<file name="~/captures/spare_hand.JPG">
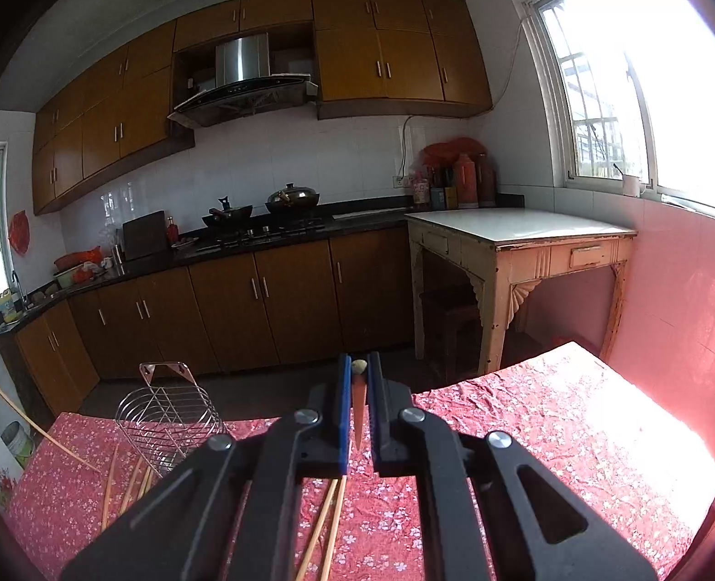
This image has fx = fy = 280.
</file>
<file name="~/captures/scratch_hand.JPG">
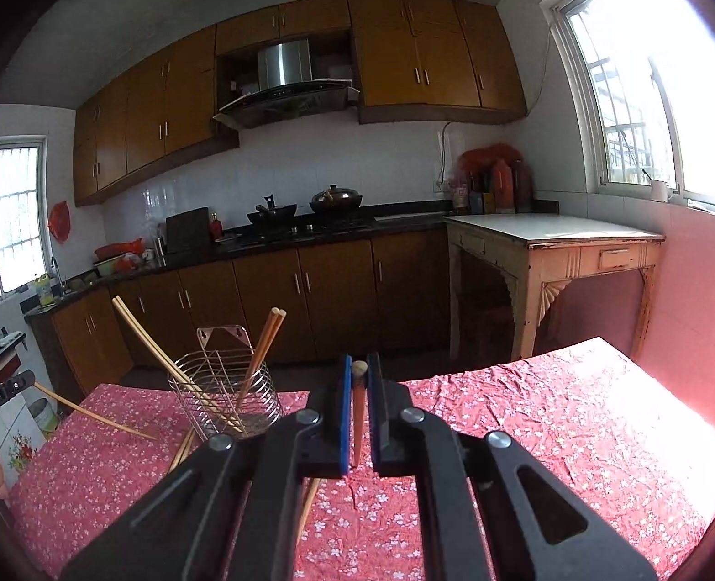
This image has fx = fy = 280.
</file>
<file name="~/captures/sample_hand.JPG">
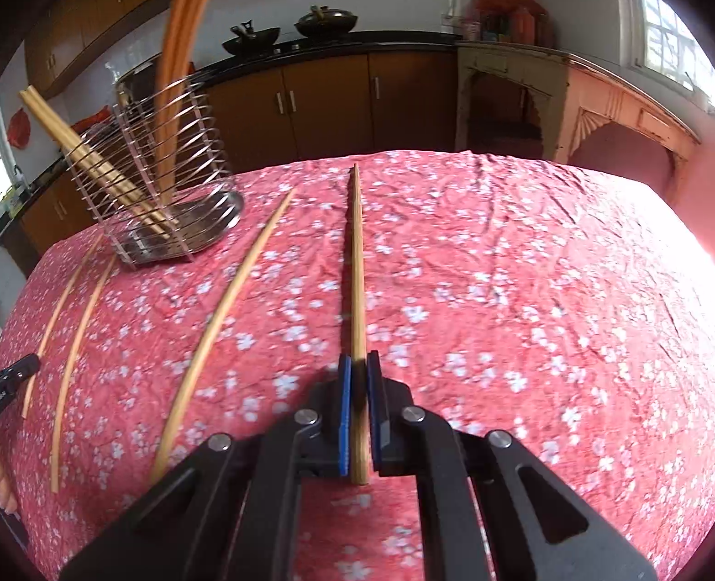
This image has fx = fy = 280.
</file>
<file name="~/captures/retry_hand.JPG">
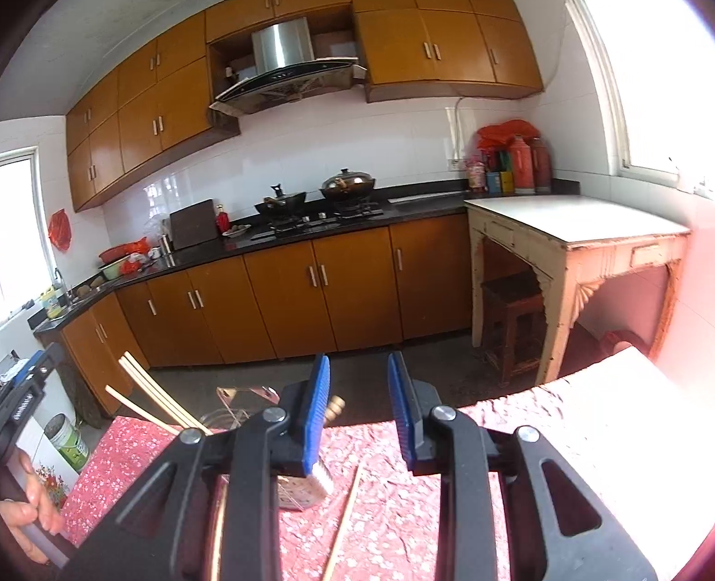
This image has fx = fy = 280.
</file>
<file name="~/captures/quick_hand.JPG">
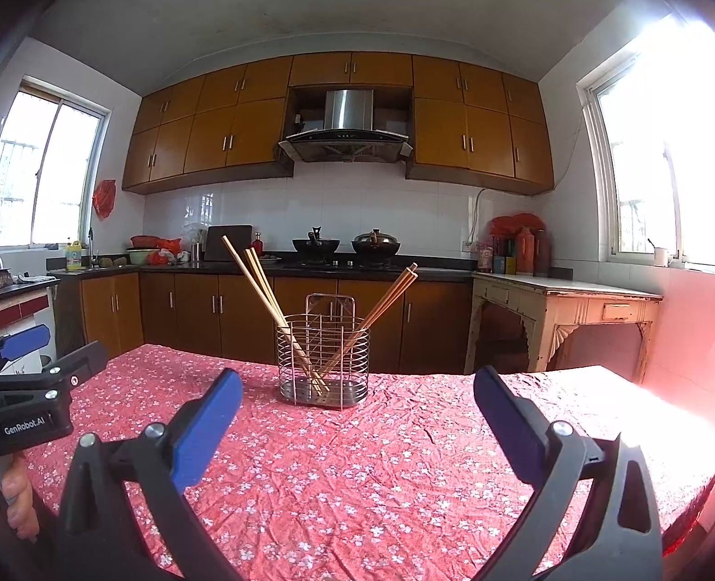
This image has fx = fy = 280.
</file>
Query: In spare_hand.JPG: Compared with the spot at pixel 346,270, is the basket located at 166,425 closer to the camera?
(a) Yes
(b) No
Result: a
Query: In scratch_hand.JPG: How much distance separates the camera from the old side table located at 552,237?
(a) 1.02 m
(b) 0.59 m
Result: b
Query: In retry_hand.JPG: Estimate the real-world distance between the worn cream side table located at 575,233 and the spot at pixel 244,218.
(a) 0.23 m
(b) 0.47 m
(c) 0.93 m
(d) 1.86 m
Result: d
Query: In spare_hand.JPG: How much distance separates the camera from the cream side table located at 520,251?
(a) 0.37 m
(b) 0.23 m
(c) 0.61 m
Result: c
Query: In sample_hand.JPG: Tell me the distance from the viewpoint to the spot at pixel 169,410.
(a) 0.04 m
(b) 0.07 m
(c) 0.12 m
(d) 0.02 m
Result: c
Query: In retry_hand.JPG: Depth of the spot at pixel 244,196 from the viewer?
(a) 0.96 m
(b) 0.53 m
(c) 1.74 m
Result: c
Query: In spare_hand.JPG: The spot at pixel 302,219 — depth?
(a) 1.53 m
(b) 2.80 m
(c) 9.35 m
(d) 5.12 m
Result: a
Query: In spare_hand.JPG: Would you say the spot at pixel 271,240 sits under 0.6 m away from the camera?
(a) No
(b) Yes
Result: a
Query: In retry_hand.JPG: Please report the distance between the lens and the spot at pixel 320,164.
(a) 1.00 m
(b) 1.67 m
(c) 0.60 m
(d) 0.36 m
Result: b
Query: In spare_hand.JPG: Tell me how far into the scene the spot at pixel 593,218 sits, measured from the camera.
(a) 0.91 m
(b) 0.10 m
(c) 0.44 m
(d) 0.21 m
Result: a
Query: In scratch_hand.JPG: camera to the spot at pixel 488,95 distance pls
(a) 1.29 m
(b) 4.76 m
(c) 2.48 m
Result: a
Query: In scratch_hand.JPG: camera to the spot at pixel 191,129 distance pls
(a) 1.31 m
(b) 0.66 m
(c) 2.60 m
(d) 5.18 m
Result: a
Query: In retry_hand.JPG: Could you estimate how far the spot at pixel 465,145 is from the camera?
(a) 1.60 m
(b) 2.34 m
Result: a
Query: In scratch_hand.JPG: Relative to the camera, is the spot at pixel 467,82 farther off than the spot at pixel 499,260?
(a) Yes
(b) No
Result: a
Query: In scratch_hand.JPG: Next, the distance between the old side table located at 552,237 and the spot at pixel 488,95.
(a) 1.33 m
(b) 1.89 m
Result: a
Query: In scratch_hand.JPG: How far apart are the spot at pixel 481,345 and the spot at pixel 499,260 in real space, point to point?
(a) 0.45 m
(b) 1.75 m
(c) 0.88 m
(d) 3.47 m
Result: a
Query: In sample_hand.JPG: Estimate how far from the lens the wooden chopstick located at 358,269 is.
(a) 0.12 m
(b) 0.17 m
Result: b
